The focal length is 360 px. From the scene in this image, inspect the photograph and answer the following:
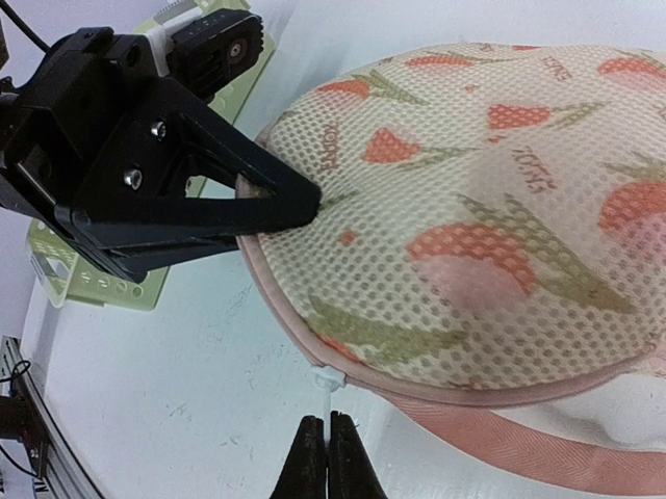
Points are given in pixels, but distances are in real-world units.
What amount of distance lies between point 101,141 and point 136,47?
0.036 m

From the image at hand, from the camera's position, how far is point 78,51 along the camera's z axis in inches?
3.48

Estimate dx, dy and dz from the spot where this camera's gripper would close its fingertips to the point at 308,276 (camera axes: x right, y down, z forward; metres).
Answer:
(-0.006, -0.044, 0.009)

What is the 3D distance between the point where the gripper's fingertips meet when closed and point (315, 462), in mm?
24

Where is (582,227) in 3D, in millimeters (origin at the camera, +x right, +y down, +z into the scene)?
(64, -6, 73)

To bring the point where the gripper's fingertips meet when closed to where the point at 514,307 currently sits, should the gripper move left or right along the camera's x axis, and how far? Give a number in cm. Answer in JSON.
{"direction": "right", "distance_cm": 4.3}

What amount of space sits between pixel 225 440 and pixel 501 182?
0.206 metres

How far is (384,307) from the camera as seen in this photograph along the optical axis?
0.291ft

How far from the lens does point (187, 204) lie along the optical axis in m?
0.108

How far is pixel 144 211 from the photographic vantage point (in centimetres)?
10.1

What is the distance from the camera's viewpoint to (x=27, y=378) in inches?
15.40

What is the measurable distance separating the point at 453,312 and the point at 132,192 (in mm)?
99

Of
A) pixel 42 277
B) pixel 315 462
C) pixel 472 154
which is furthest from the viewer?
pixel 42 277

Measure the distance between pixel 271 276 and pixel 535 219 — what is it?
0.077 meters

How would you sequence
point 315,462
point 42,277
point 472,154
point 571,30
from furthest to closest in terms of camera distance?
point 42,277 > point 571,30 > point 472,154 > point 315,462

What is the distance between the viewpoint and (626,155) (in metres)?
0.075

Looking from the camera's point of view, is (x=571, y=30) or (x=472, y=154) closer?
(x=472, y=154)

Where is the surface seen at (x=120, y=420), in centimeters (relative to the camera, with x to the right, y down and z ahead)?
(-18.0, 14.9, 25.4)

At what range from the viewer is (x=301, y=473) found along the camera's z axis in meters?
0.065

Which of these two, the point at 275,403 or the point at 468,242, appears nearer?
the point at 468,242

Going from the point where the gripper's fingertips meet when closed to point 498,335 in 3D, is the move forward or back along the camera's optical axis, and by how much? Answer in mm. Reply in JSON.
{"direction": "back", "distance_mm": 19}

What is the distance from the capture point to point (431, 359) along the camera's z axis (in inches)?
3.17

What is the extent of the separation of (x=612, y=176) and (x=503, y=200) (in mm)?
34

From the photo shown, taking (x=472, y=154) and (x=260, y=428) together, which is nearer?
(x=472, y=154)

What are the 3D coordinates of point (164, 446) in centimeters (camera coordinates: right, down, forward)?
(-11.9, 14.5, 21.9)

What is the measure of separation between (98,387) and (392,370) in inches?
13.04

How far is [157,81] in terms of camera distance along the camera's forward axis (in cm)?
11.6
